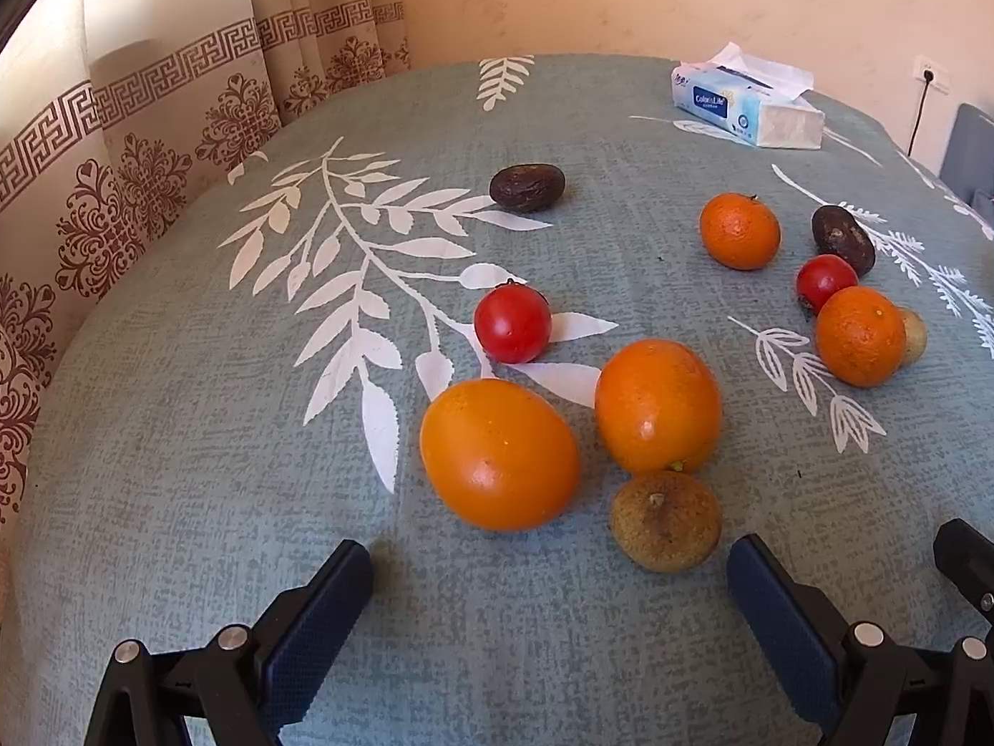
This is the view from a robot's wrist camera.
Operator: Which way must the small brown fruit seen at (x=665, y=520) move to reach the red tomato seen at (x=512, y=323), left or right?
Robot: left
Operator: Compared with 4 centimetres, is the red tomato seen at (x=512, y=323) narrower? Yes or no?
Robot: Yes.
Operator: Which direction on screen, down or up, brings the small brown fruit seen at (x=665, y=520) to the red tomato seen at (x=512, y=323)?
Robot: up
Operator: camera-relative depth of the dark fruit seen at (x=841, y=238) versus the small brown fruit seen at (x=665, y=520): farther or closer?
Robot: farther
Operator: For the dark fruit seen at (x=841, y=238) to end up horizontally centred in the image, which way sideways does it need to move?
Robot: left
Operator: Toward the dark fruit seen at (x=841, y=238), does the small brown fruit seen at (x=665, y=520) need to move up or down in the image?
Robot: up
